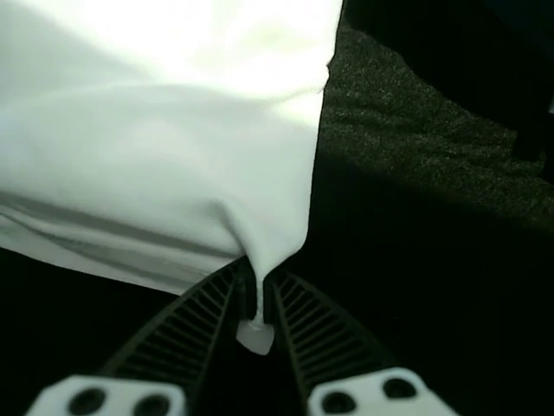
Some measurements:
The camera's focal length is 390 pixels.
Which is closest to the camera between pixel <170, 370> and pixel <460, 65>? Reply in plain English. -> Pixel <170, 370>, it seems.
Which is closest to the camera between pixel <367, 223> and pixel <138, 86>? Reply in plain English. -> Pixel <138, 86>, it seems.
Which is closest to the camera between pixel <539, 191> and pixel <61, 171>? Reply in plain English. -> Pixel <61, 171>, it seems.
I want to know how far pixel <367, 223> is from pixel <460, 65>. Reply in plain English. -> It comes to 7.6 centimeters.
Pixel <239, 137>: less than 8 centimeters from camera? Answer yes or no. -> No.
